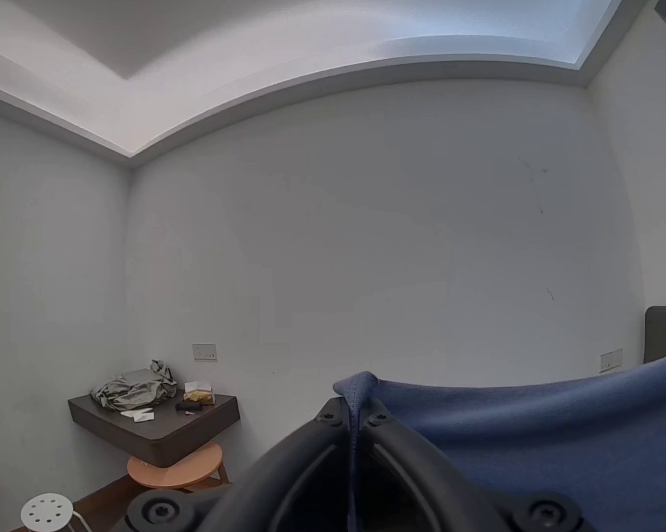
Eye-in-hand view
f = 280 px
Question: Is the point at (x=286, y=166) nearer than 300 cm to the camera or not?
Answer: Yes

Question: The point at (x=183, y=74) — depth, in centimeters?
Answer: 136.5 cm

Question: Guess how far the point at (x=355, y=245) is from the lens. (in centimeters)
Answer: 125.6 cm

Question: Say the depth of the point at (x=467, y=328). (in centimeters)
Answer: 108.7 cm

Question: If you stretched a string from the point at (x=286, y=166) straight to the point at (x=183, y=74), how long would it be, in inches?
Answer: 41.3 in

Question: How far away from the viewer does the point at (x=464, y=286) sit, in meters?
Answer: 1.110 m

